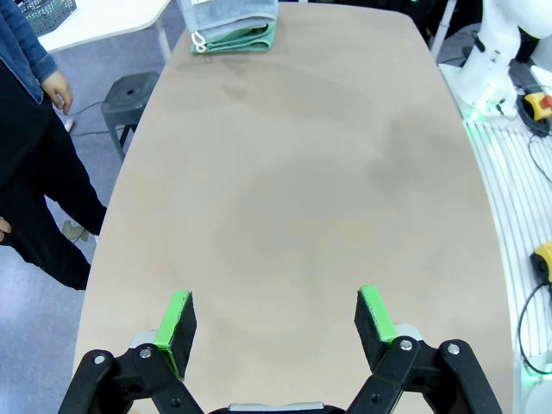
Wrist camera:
Query: How far away does the point at (239, 376) sit from the point where this was shot?
A: 50.6 centimeters B: 32.4 centimeters C: 20.7 centimeters D: 13.3 centimeters
Result: B
Query: How far away does the point at (477, 75) sit from the point where this was shot?
A: 124.3 centimeters B: 243.4 centimeters C: 476.9 centimeters D: 63.4 centimeters
Result: D
Query: Can you tell me whether the point at (445, 350) or the point at (449, 98) is closer to the camera?
A: the point at (449, 98) B: the point at (445, 350)
Result: B
Query: Which is the closer of the two, the point at (95, 107) or the point at (319, 325)?
A: the point at (95, 107) B: the point at (319, 325)
Result: B
